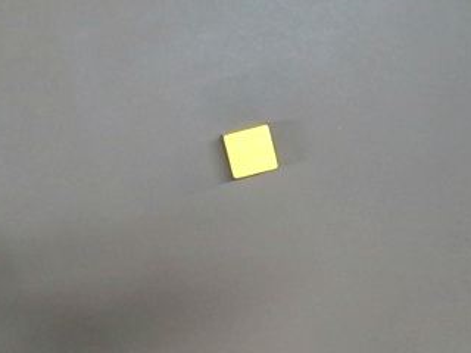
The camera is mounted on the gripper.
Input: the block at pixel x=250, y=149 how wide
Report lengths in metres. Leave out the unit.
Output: 0.057
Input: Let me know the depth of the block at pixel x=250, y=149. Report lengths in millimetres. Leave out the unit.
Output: 628
